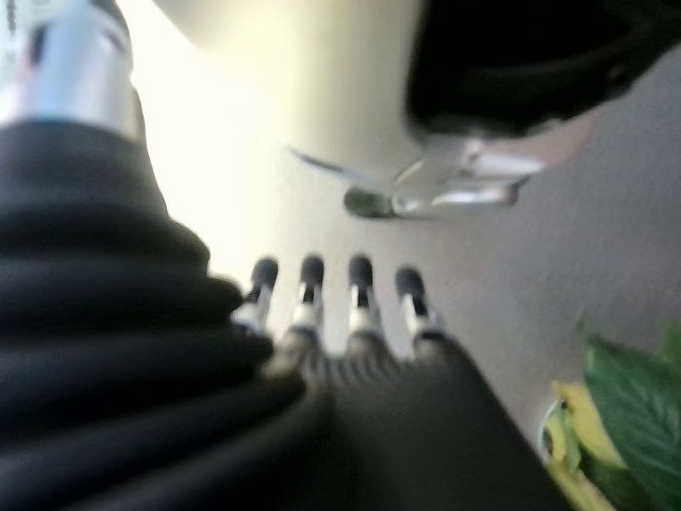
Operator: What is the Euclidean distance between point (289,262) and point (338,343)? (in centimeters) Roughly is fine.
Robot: I get 20 centimetres.
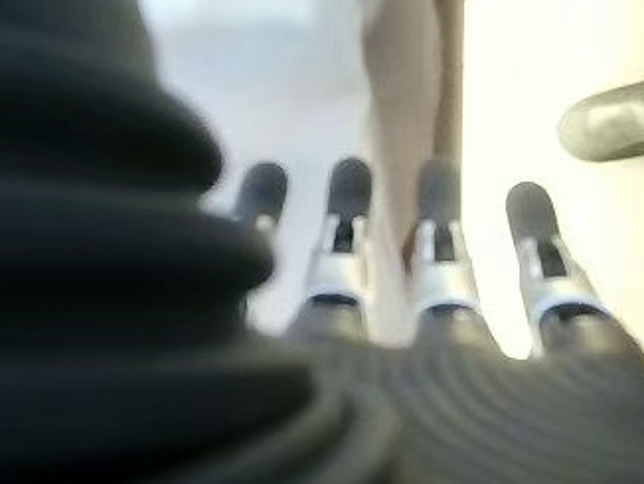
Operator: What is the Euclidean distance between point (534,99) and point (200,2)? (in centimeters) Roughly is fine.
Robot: I get 38 centimetres.
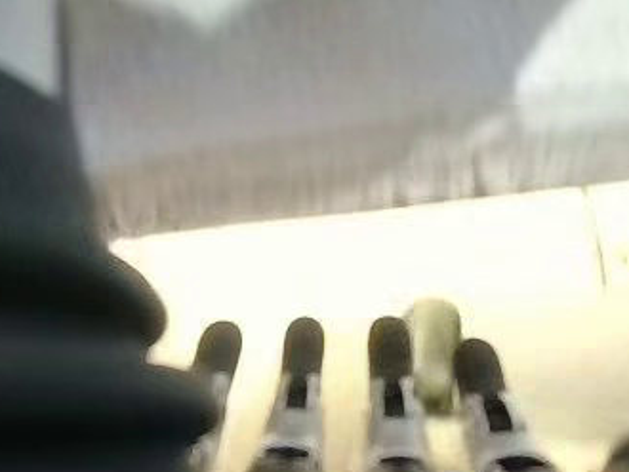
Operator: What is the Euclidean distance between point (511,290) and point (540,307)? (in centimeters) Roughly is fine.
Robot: I get 4 centimetres.
